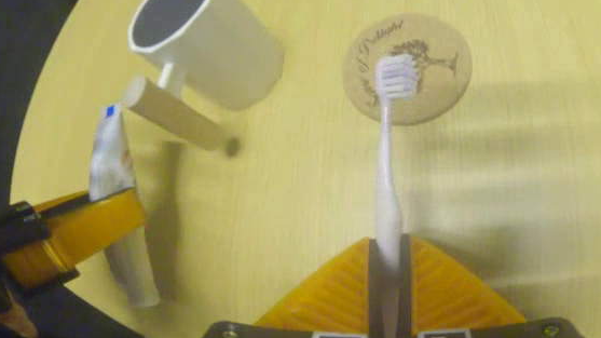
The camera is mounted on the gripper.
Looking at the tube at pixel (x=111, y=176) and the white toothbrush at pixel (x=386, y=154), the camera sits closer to the white toothbrush.
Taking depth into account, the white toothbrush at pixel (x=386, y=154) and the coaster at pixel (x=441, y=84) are 3.1 in apart.
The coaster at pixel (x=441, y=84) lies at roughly 7.4 in from the camera.
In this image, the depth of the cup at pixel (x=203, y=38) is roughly 7.0 in.
